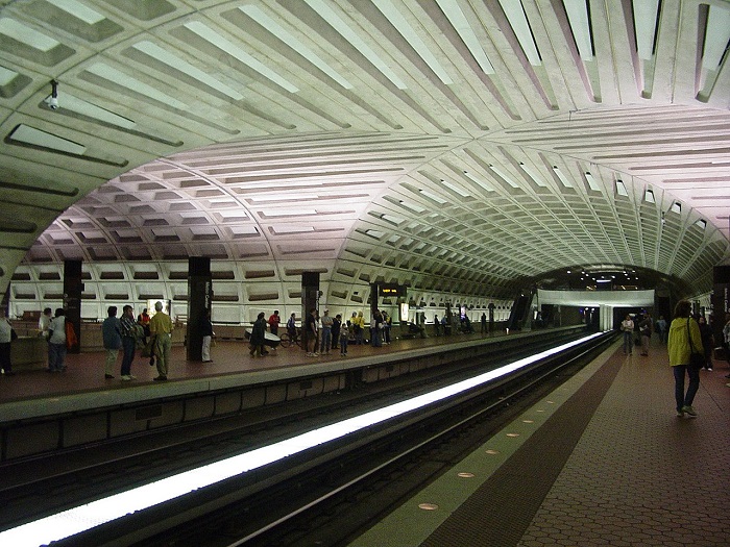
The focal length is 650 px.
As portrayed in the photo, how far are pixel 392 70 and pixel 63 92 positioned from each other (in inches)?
257

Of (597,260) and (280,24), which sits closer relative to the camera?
(280,24)

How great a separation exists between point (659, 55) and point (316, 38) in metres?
6.03

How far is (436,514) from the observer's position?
551 cm

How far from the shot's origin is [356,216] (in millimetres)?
26734

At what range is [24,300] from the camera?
35969 millimetres

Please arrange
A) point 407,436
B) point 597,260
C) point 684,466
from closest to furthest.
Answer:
1. point 684,466
2. point 407,436
3. point 597,260

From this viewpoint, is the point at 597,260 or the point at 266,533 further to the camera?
the point at 597,260

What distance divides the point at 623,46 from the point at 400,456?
26.7ft

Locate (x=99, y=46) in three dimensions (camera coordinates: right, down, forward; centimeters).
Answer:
(-451, -386, 1096)

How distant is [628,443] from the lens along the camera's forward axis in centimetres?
798

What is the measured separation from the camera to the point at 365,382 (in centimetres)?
1903

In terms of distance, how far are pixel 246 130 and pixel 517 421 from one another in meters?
9.96

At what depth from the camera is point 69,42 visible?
34.9 ft

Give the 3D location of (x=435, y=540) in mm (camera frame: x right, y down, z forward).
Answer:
(529, 2006, 4848)

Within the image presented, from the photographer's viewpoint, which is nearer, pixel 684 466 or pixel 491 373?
pixel 684 466

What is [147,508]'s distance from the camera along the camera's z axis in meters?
4.75

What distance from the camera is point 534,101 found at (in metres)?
14.9

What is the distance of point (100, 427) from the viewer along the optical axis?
10.0 metres

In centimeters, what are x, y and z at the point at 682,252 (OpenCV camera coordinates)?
(1720, -113, 3494)

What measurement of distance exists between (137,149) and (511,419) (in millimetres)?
10955

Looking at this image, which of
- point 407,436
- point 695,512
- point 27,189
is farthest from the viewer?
point 27,189

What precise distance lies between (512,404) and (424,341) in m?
17.1
